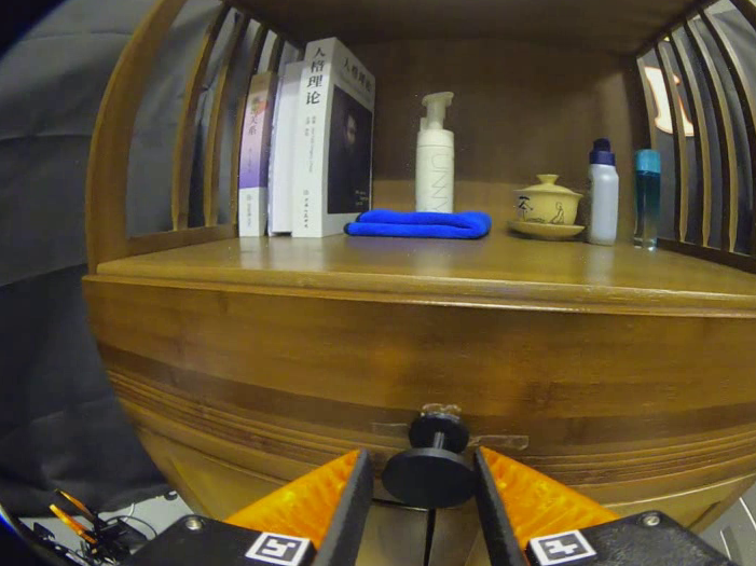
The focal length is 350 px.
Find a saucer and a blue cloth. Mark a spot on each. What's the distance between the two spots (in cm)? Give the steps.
Saucer: at (546, 232), depth: about 35.4 cm
Blue cloth: at (379, 223), depth: about 34.8 cm
Difference in the image plane: about 17.6 cm
Depth difference = 35.4 - 34.8 = 0.6 cm
Straight-line distance = sqrt(difference in the image plane^2 + depth difference^2) = sqrt(17.6^2 + 0.6^2) = 17.6 cm
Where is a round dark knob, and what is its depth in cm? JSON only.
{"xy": [426, 477], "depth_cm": 11.8}
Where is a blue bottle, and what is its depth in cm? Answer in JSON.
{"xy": [647, 156], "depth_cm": 32.9}
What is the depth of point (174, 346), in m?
0.172
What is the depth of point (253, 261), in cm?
18.5
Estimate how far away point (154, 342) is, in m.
0.175
